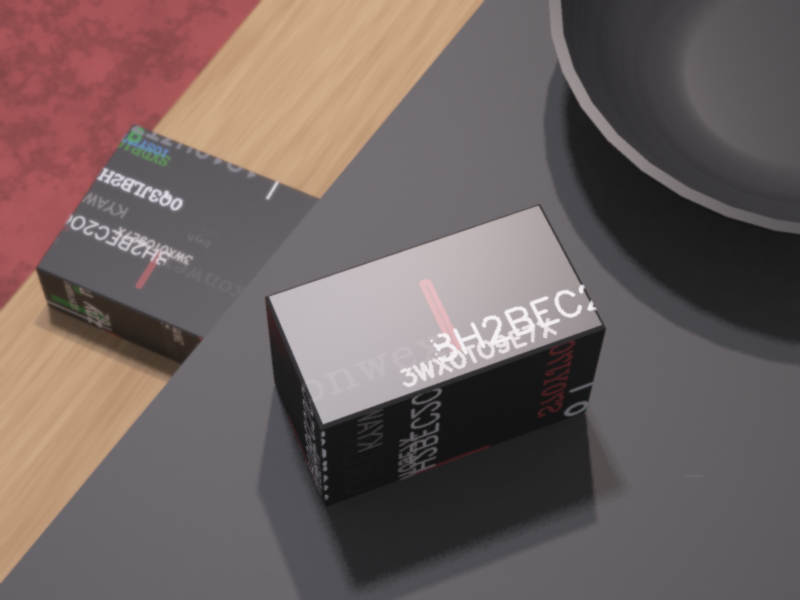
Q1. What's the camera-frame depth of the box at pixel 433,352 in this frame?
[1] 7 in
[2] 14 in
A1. 2

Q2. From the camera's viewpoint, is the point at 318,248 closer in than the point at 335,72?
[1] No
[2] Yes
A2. 2

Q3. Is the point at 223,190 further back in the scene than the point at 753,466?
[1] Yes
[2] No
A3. 1

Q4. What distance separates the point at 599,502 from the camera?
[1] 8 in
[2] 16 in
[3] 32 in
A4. 2

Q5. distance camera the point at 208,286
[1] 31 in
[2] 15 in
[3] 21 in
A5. 1

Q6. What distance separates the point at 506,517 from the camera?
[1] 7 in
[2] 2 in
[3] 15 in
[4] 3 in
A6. 3

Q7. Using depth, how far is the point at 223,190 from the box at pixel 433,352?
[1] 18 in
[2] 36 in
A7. 1

